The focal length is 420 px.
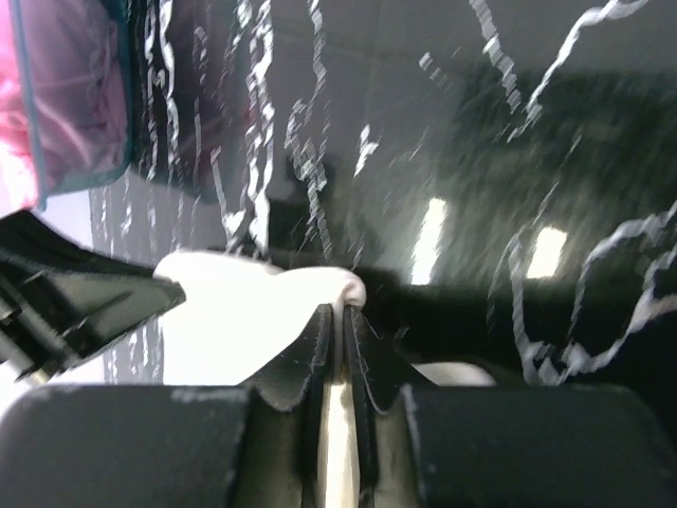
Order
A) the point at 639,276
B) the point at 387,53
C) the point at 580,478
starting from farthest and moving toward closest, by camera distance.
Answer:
the point at 387,53
the point at 639,276
the point at 580,478

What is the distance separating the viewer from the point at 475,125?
0.363 feet

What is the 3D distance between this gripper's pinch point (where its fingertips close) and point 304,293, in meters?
0.023

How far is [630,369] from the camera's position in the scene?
0.089m

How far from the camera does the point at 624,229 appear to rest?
0.087 meters

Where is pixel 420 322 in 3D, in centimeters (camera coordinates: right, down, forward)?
(2.5, 2.1, 13.5)

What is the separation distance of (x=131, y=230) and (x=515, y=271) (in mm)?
422

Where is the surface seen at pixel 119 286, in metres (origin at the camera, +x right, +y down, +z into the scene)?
(-0.141, 0.018, 0.260)

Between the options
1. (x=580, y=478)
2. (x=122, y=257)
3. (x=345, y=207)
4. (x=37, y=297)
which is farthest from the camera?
(x=122, y=257)

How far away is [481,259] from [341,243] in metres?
0.062

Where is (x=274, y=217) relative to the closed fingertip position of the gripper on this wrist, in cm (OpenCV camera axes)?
(-3.1, -3.9, 5.0)

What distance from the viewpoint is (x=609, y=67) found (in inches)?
3.35

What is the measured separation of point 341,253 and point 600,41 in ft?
0.341

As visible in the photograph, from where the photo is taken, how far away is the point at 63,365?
26.1 cm

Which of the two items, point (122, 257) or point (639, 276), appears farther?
point (122, 257)

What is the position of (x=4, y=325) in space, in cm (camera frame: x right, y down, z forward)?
(-20.6, 4.1, 24.9)

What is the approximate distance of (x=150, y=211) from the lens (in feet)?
1.210

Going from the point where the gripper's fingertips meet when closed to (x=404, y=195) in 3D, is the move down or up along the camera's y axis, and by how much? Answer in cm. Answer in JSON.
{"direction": "up", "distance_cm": 4.0}

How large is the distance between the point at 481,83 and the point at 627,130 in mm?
38

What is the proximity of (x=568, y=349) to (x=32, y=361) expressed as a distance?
11.51 inches

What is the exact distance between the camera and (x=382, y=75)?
0.440 feet

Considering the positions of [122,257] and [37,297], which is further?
[122,257]

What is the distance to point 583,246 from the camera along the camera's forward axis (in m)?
0.093

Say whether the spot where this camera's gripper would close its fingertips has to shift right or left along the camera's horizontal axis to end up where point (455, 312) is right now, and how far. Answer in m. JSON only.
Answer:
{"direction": "right", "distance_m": 0.035}

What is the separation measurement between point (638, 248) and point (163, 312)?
26.3 cm

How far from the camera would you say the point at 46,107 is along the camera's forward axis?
12.53 inches

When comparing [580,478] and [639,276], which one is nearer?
[580,478]
